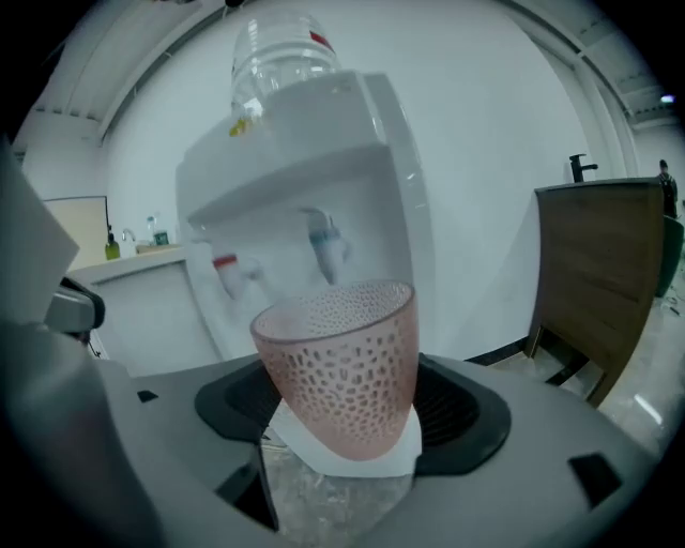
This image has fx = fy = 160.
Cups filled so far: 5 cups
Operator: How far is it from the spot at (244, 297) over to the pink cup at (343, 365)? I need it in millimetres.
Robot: 210 millimeters.
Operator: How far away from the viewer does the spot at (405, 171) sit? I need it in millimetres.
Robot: 130 millimeters.
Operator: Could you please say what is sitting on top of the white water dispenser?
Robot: A clear water bottle
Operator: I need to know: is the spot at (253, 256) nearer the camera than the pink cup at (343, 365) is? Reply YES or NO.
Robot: NO.
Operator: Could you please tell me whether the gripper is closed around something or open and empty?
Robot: Closed around a cup
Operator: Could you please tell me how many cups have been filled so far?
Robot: 5 cups
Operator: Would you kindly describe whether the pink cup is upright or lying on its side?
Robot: The pink cup is being held roughly upright, with its rim facing up.
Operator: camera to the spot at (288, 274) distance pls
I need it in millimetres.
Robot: 186 millimeters.
